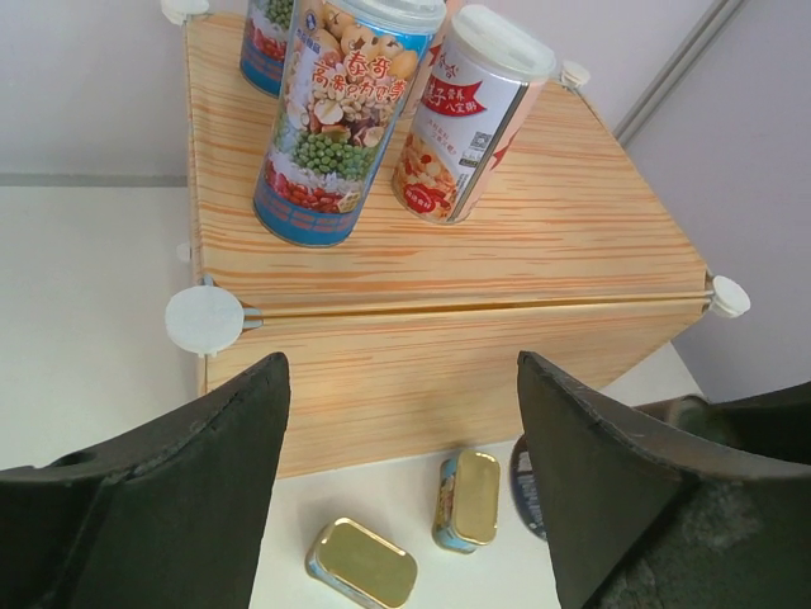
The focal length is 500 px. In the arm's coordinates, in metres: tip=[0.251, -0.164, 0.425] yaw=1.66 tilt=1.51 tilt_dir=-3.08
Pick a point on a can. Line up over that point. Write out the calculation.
Can: pixel (491, 72)
Going straight down, the gripper lands at: (268, 570)
Offset right in the image: about 0.050 m
Offset up in the image: about 0.185 m
Image right, in the arm's axes = (cos(yaw), sin(yaw)) = (cos(1.66), sin(1.66)) = (-0.089, 0.996)
Image up, in the arm's axes = (-sin(yaw), cos(yaw)) = (-0.996, -0.089)
Move = offset right * image right + offset up * image up = 0.050 * (-0.089, 0.996) + 0.185 * (-0.996, -0.089) = (-0.189, 0.033) m
Target = tip + move = (0.251, -0.164) + (-0.189, 0.033) = (0.062, -0.131) m
Length of the move = sqrt((-0.189)^2 + 0.033^2) = 0.192 m
Lined up before moving (within 0.02 m)? 0.192 >= 0.02, so no
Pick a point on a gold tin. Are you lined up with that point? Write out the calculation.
Gold tin: pixel (465, 519)
Going straight down, the gripper lands at: (268, 570)
Offset right in the image: about 0.186 m
Offset up in the image: about 0.047 m
Image right, in the arm's axes = (cos(yaw), sin(yaw)) = (cos(1.66), sin(1.66)) = (-0.089, 0.996)
Image up, in the arm's axes = (-sin(yaw), cos(yaw)) = (-0.996, -0.089)
Move = offset right * image right + offset up * image up = 0.186 * (-0.089, 0.996) + 0.047 * (-0.996, -0.089) = (-0.063, 0.181) m
Target = tip + move = (0.251, -0.164) + (-0.063, 0.181) = (0.188, 0.017) m
Length of the move = sqrt((-0.063)^2 + 0.181^2) = 0.192 m
Lined up (within 0.02 m)? 0.192 >= 0.02, so no
